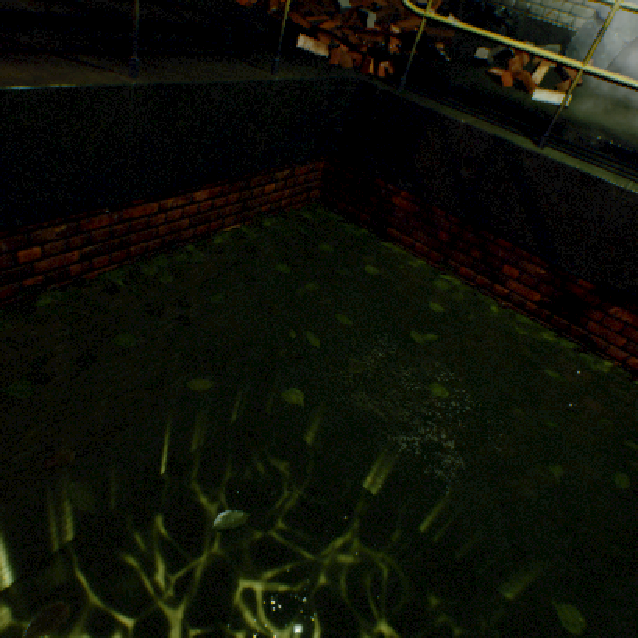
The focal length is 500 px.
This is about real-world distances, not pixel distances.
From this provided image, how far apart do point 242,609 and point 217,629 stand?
0.35 metres

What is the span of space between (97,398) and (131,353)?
46 centimetres

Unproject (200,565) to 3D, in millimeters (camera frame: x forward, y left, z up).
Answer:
(5392, 1350, -2797)

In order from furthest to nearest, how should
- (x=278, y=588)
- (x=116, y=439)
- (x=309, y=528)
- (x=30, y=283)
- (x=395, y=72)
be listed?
(x=309, y=528) → (x=278, y=588) → (x=395, y=72) → (x=116, y=439) → (x=30, y=283)

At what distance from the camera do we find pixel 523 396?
4.67m

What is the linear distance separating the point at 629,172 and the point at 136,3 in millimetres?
3684

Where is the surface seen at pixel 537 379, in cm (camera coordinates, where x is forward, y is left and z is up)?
(455, -191, -56)

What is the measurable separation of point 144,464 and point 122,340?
2806 millimetres

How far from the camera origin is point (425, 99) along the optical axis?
444cm

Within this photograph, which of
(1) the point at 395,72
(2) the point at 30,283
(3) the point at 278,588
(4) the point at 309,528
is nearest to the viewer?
(2) the point at 30,283

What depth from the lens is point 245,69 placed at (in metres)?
3.64

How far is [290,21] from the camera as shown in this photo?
5.18 metres

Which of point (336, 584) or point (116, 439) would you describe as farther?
point (336, 584)

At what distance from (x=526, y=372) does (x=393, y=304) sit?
1.36 metres

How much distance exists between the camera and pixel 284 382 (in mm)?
6427

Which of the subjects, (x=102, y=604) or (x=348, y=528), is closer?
(x=102, y=604)

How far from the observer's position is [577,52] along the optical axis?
534 cm

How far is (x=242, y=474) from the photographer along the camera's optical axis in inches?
249

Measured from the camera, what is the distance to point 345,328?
219 inches

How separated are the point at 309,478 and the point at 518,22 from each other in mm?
5687

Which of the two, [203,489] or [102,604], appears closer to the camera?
[102,604]

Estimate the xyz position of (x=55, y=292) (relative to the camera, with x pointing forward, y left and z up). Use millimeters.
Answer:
(3009, 1650, 158)

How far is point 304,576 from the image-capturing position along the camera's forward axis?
5.68 meters
